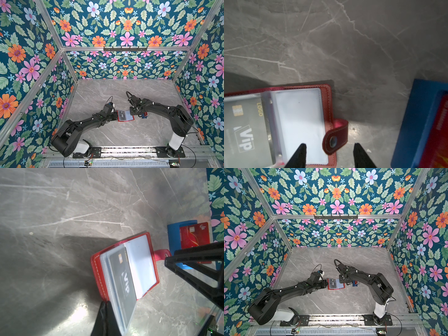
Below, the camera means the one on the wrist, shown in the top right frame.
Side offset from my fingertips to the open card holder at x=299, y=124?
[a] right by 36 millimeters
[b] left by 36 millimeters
[b] left by 36 millimeters
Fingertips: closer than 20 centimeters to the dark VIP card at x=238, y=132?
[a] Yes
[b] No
[a] Yes
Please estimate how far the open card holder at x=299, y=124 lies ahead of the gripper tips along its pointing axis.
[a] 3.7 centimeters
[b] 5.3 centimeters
[a] 3.7 centimeters
